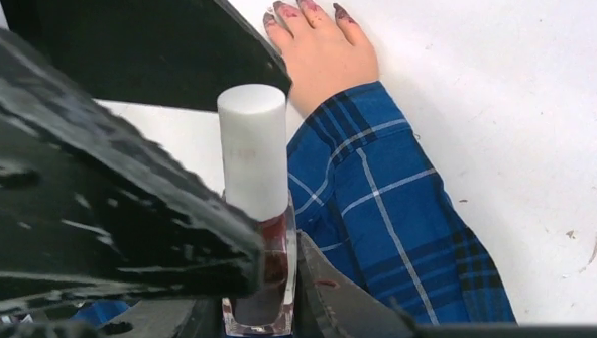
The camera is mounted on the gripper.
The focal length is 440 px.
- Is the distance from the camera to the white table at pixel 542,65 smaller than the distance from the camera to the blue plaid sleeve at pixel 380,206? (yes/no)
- No.
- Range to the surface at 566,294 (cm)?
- 28.5 centimeters.
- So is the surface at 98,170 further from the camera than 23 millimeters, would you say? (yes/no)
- Yes.
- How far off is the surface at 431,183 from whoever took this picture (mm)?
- 291 millimeters.
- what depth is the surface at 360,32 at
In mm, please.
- 391 millimeters.
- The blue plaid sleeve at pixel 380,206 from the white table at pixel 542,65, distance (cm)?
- 18.3 centimeters.
